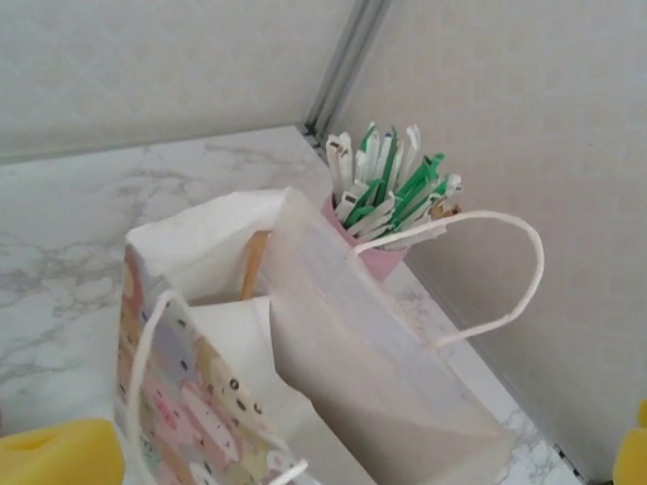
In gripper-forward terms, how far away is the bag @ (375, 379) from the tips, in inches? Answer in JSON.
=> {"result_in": 8.3}
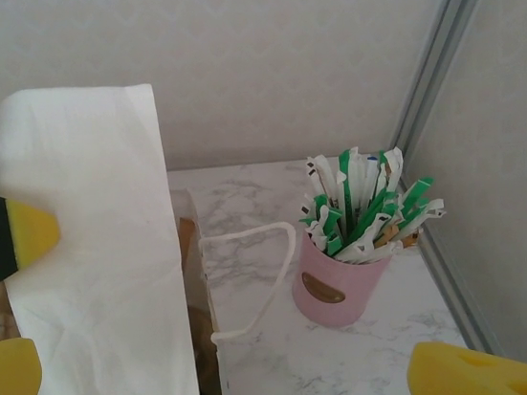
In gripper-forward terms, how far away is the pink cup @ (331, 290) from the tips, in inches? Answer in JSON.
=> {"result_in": 11.8}
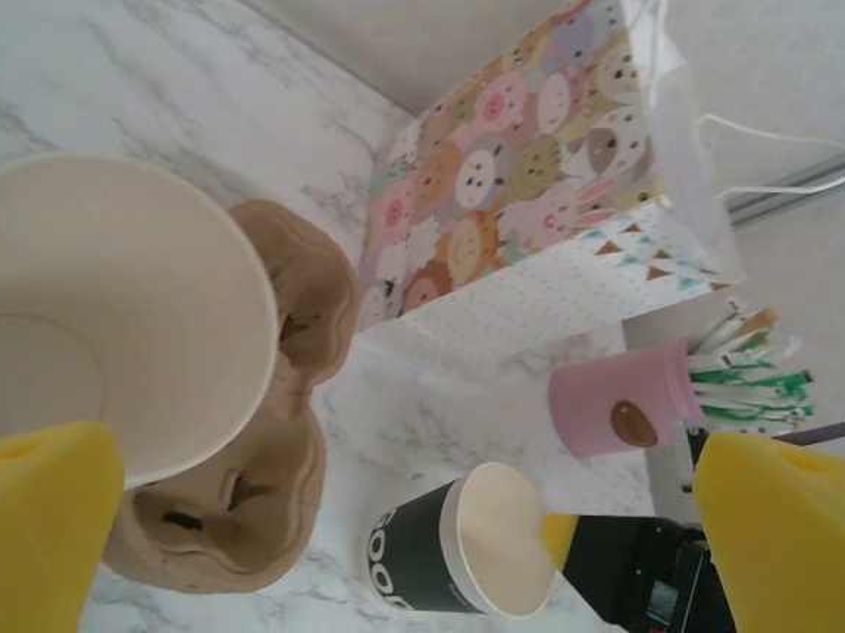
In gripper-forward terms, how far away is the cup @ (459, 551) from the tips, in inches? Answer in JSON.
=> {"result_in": 5.3}
